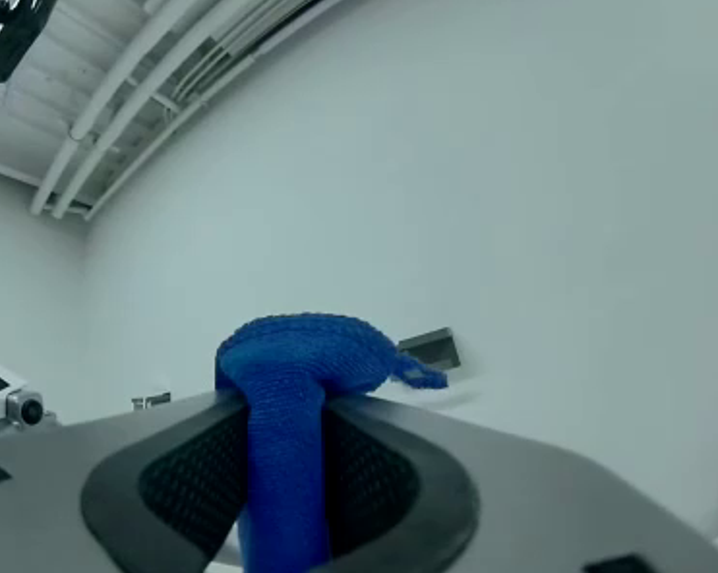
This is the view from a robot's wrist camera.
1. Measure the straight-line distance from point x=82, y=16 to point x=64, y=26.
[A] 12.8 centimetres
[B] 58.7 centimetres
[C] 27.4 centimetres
A
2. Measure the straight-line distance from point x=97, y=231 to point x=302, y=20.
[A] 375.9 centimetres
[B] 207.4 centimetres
B
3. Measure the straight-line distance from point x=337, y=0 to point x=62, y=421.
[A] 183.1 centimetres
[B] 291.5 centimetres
B
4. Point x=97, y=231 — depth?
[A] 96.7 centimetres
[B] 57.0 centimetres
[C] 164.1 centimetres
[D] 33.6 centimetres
C
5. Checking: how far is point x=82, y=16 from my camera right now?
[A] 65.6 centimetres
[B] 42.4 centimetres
A
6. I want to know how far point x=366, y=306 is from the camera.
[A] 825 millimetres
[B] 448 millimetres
A
